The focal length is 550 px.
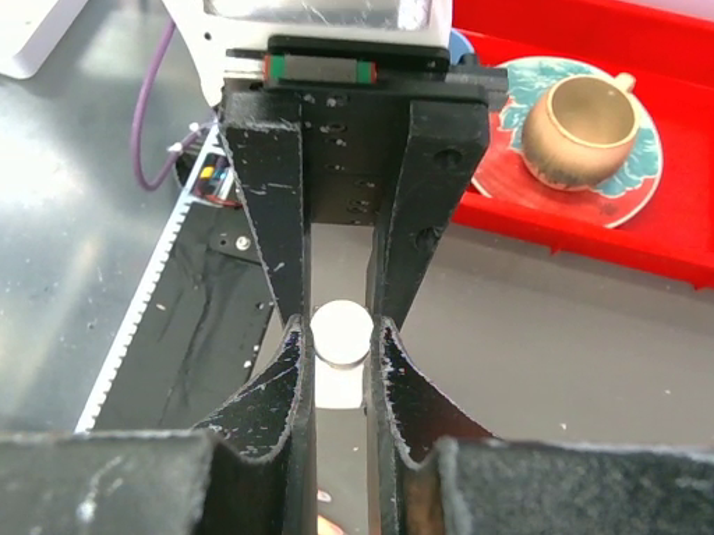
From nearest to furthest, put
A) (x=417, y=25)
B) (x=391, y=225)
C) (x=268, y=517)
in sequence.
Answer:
(x=268, y=517) < (x=417, y=25) < (x=391, y=225)

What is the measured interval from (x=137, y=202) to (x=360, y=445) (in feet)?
1.77

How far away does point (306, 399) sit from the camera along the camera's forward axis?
95mm

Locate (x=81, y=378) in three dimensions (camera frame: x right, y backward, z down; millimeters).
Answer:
(-246, -490, 99)

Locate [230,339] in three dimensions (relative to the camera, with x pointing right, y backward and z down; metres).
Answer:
(-0.116, -0.507, 0.066)

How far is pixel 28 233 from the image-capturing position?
0.54 m

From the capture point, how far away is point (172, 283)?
1.713 feet

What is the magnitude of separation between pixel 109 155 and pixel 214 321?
221 mm

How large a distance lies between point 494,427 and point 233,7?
1.511 feet

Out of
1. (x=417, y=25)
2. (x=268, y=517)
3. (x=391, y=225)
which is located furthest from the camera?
(x=391, y=225)

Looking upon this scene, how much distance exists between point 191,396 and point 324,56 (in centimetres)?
40.5

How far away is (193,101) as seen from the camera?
60.3cm

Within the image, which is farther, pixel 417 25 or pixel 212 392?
pixel 212 392

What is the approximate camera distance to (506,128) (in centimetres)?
58.2

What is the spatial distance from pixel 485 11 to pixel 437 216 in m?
0.54

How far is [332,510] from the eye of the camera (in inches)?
3.09

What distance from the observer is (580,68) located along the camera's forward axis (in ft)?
1.94

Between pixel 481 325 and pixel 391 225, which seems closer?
pixel 391 225

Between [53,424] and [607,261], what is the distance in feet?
1.77

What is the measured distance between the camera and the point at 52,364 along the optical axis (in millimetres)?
493

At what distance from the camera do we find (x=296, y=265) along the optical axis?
175mm

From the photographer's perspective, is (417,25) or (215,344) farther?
(215,344)

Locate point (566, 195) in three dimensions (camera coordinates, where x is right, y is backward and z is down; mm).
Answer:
(213, -550, -73)
